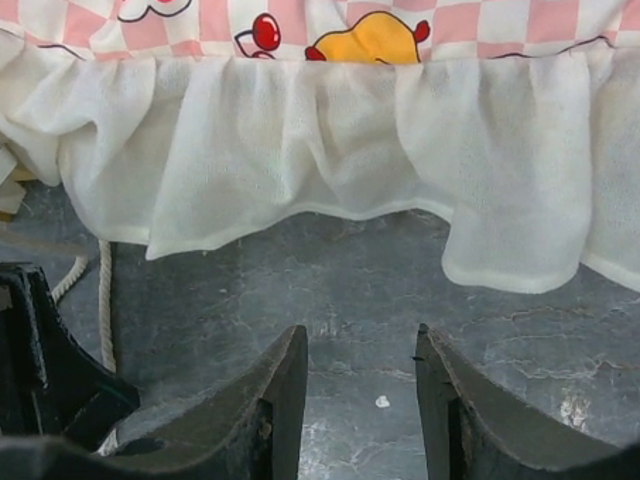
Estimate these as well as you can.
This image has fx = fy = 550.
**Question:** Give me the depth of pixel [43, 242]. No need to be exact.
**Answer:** In this image, the depth of pixel [43, 242] is roughly 37 cm.

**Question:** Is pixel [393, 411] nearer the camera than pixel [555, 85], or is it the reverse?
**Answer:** Checking pixel [393, 411] against pixel [555, 85], the one with less depth is pixel [555, 85].

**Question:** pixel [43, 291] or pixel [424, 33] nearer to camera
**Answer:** When pixel [43, 291] and pixel [424, 33] are compared by distance to the camera, the closer is pixel [424, 33].

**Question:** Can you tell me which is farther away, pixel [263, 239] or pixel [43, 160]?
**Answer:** Of the two, pixel [263, 239] and pixel [43, 160], the farther is pixel [263, 239].

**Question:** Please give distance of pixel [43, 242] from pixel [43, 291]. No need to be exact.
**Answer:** Going straight from pixel [43, 242] to pixel [43, 291] covers 14 cm.

